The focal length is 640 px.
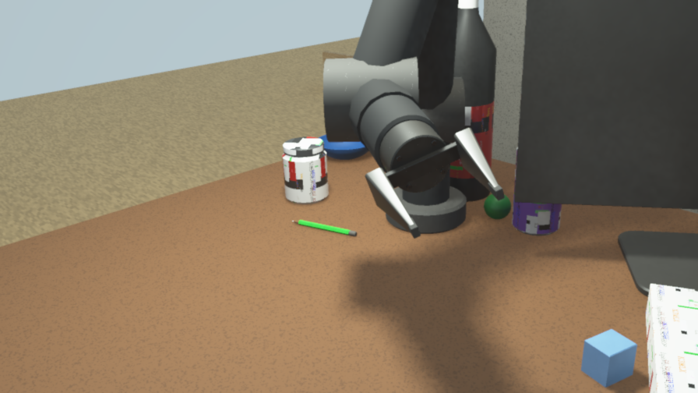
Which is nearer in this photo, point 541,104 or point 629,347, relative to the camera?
point 629,347

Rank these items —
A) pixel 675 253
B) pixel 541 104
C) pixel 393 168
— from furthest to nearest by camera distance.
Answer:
1. pixel 675 253
2. pixel 541 104
3. pixel 393 168

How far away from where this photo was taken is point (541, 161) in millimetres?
779

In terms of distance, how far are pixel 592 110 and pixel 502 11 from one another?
838mm

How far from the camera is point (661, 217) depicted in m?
0.938

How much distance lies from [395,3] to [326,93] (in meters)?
0.123

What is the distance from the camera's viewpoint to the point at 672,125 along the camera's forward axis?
733mm

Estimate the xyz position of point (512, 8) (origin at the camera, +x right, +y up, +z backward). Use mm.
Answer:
(380, 436, -1487)

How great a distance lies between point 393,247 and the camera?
2.898 ft

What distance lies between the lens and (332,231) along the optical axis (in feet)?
3.070

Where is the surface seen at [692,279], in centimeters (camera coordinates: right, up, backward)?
(40.6, -9.8, -75.4)

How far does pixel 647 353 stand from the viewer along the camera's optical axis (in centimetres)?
64.4

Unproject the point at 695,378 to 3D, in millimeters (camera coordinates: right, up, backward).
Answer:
(298, -156, -549)

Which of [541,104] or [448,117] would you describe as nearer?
[541,104]

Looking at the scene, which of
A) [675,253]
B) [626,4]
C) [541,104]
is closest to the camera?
[626,4]

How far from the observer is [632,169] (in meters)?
0.761

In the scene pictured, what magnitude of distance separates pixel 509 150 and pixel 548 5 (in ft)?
3.024

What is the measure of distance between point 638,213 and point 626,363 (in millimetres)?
411

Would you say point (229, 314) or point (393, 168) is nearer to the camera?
point (393, 168)

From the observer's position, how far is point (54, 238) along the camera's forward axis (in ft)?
3.131

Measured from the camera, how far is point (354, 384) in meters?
0.620

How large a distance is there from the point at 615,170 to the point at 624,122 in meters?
0.060

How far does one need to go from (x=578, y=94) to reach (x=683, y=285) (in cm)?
25.3
